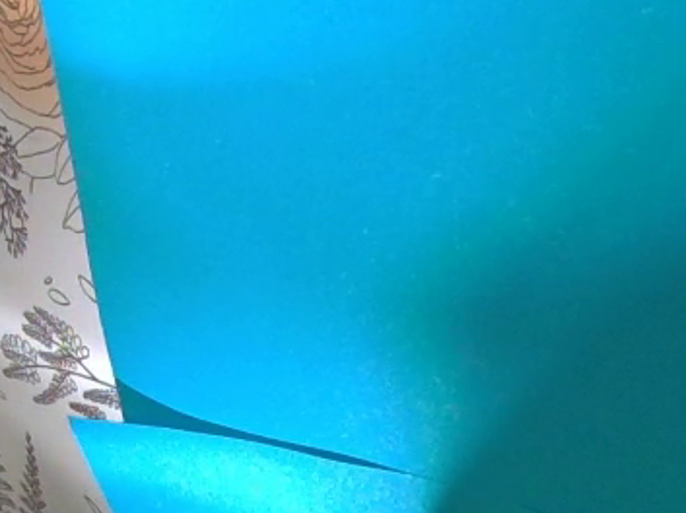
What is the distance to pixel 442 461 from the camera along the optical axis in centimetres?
8.6

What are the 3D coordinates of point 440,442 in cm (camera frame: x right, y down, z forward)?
(1.1, 2.1, 8.6)

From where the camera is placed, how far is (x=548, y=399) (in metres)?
0.075

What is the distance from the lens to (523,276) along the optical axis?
7.4 centimetres

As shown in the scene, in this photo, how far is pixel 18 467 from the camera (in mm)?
165

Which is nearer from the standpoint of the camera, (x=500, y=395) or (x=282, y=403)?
(x=500, y=395)

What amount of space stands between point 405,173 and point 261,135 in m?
0.020

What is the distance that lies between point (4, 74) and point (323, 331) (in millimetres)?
71

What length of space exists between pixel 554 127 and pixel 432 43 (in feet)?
0.049

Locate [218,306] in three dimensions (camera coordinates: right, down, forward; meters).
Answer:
(-0.017, 0.007, 0.105)

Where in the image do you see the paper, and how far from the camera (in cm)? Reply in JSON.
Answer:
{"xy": [477, 179], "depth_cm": 7.5}

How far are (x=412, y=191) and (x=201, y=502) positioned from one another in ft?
0.220

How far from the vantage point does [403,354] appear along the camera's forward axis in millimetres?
86

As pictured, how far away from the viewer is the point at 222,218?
100 mm

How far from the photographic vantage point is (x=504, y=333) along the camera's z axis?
0.077m

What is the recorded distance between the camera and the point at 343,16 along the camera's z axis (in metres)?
0.080

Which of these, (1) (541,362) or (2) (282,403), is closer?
(1) (541,362)

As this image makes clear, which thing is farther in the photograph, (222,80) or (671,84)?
(222,80)
